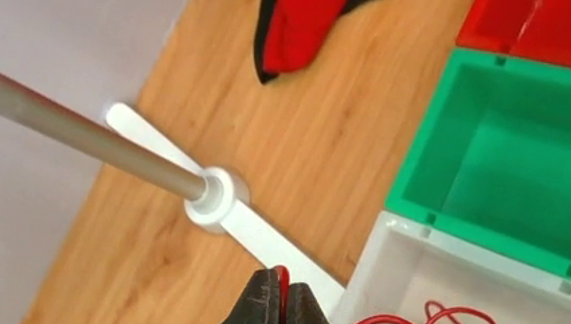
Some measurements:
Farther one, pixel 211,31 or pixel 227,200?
pixel 211,31
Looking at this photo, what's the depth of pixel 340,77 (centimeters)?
53.7
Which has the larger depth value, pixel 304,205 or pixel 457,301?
pixel 304,205
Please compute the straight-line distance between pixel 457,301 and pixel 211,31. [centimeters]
38.9
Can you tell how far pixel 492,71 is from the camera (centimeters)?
38.7
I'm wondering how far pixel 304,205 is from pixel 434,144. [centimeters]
15.0
